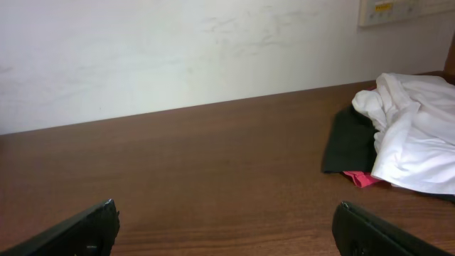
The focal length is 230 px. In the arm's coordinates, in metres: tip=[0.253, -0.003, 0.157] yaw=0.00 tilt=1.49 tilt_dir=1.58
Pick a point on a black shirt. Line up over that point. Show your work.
Black shirt: pixel (352, 139)
Spot straight below the gripper: below the picture
Offset right in the picture ≈ 0.191 m
Offset up in the picture ≈ 0.266 m
Picture right, in the arm's axes = (cos(yaw), sin(yaw)) = (cos(0.00), sin(0.00)) = (1.000, 0.000)
Picture up, in the arm's axes = (-sin(yaw), cos(yaw)) = (0.000, 1.000)
Move = offset right * picture right + offset up * picture up = 0.191 * (1.000, 0.000) + 0.266 * (0.000, 1.000) = (0.191, 0.266) m
Goal = tip + move = (0.253, -0.003) + (0.191, 0.266) = (0.444, 0.263) m
Length of the move = sqrt(0.191^2 + 0.266^2) = 0.327 m
Already lined up (within 0.02 m)? 0.327 >= 0.02, so no
